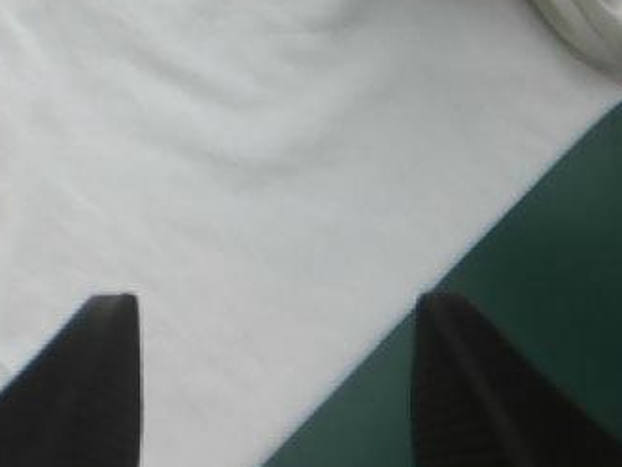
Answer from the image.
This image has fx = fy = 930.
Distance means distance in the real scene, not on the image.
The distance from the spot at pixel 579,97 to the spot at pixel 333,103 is 0.132 metres.
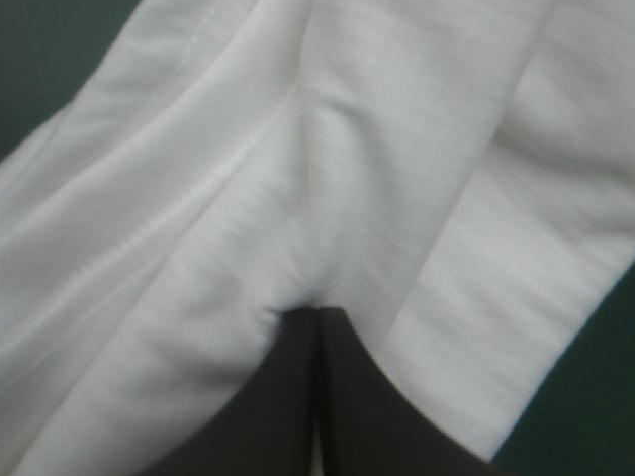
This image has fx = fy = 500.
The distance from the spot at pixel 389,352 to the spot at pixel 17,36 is 0.106 metres.
